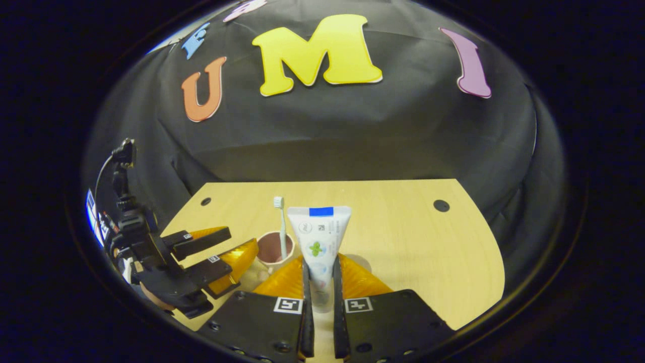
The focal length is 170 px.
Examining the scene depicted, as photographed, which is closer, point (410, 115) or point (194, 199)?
point (410, 115)

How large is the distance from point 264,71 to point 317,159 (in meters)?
0.38

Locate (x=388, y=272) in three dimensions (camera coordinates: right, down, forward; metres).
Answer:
(0.130, 0.196, 0.265)

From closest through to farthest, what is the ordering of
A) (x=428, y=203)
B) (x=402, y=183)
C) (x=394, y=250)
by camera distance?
(x=394, y=250)
(x=428, y=203)
(x=402, y=183)

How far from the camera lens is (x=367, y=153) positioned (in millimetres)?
460

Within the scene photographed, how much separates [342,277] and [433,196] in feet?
1.51

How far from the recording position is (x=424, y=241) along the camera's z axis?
0.31 meters

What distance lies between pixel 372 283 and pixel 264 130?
52.0cm

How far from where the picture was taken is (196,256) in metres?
0.31

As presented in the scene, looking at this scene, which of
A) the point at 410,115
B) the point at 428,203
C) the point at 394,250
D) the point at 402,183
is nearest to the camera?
the point at 394,250

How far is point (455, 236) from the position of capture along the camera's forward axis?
291 mm

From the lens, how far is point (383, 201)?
0.44m

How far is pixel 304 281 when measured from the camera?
94mm

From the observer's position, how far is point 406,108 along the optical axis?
33.5 cm

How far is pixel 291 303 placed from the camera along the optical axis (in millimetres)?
61

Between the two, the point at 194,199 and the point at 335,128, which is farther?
the point at 194,199

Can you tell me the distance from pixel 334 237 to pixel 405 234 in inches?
11.66

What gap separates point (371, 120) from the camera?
38.6cm

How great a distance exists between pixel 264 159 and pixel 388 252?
1.636 ft

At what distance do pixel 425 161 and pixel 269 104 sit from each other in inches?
20.71

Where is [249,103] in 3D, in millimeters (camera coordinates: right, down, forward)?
(-242, -306, 418)

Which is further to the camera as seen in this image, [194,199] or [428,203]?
[194,199]

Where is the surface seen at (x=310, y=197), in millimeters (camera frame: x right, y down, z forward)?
(-43, 39, 497)
